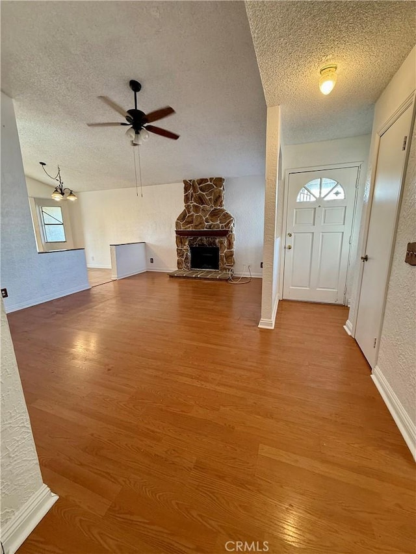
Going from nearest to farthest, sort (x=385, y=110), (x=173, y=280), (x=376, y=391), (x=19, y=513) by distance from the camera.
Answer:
(x=19, y=513), (x=376, y=391), (x=385, y=110), (x=173, y=280)

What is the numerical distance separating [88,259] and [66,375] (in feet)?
21.4

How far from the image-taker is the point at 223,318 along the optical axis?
2.94 meters

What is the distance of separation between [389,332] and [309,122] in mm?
2403

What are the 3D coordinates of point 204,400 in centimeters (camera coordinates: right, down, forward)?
(-3, 89, 154)

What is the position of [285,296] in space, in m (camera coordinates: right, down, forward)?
(1.29, 0.33, 3.59)

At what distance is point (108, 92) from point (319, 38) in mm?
2727

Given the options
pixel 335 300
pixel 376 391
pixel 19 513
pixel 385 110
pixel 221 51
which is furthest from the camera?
pixel 335 300

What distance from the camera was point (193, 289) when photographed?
439cm

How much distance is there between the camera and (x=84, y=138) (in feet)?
13.4

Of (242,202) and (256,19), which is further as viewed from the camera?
(242,202)

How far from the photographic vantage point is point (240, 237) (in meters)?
5.45

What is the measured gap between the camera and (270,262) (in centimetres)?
249

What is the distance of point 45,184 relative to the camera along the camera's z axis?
657 centimetres

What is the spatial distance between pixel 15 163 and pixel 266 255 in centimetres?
382

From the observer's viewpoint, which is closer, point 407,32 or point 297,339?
point 407,32

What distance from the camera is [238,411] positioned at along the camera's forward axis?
4.73ft

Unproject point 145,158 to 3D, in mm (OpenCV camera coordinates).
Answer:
(-1370, -2597, 4660)

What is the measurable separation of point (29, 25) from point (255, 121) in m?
2.77

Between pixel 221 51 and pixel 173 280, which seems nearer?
pixel 221 51

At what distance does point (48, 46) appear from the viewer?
2.31 meters

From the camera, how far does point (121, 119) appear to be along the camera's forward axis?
3.47 m

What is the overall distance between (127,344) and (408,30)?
3.27 m
